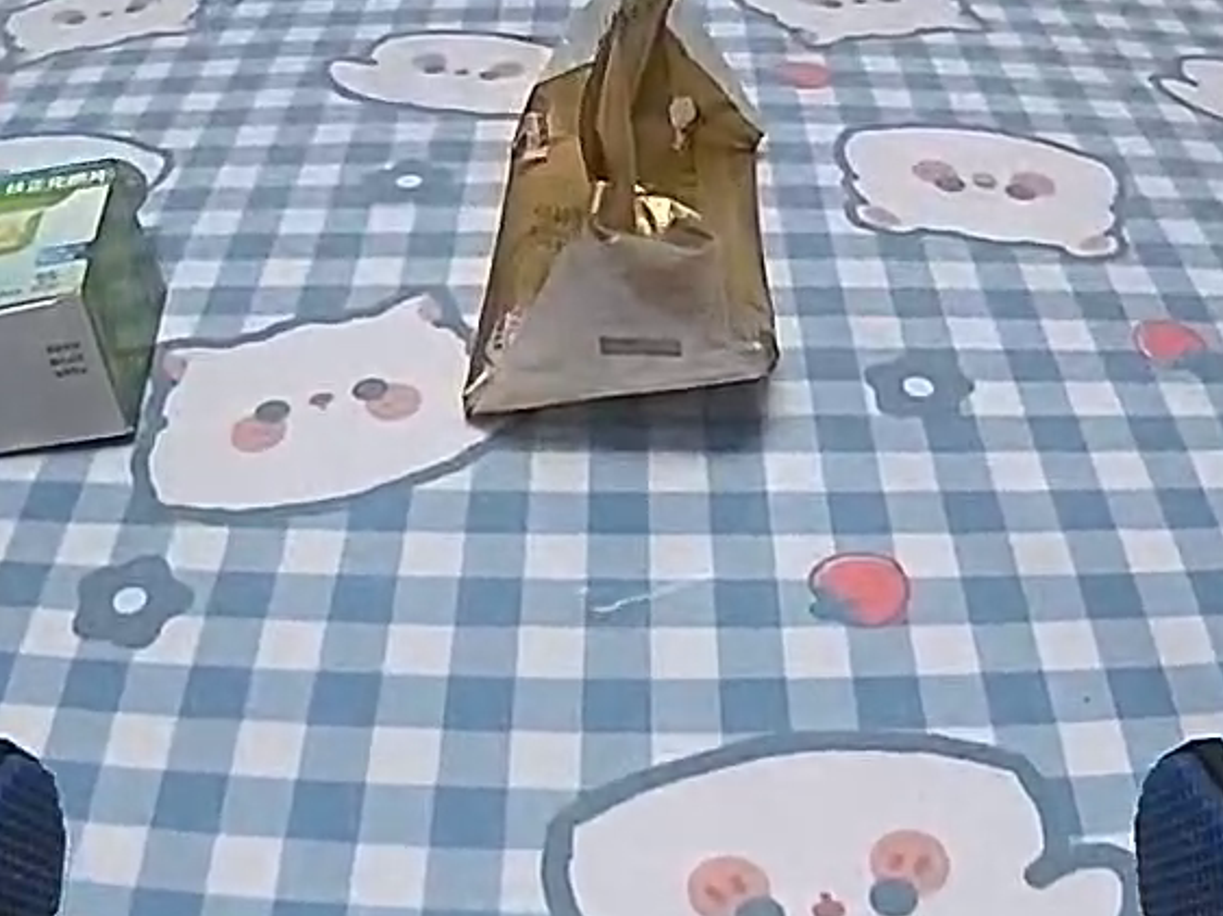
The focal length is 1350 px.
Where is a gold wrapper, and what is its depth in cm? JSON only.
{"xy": [621, 281], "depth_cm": 31.9}
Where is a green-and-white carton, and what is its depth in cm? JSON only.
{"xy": [40, 301], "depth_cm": 32.1}
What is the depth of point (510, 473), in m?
0.34
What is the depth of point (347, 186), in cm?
45.5
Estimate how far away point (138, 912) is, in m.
0.24
